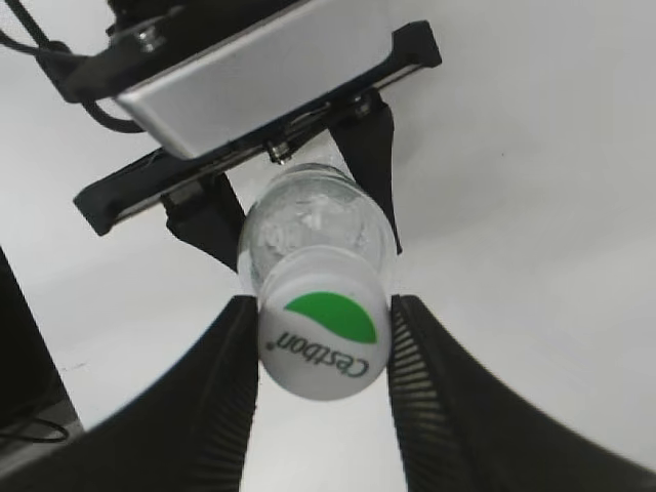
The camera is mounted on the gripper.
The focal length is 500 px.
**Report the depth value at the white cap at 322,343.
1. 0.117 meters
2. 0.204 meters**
1.

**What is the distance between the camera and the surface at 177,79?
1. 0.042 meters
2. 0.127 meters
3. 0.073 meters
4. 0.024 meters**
2.

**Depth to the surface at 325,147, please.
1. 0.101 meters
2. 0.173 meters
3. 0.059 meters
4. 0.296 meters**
4.

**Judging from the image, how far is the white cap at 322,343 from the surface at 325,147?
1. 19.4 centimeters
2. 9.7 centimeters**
1.

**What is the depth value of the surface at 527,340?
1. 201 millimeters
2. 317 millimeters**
2.

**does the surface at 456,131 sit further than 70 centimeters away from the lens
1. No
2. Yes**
1.

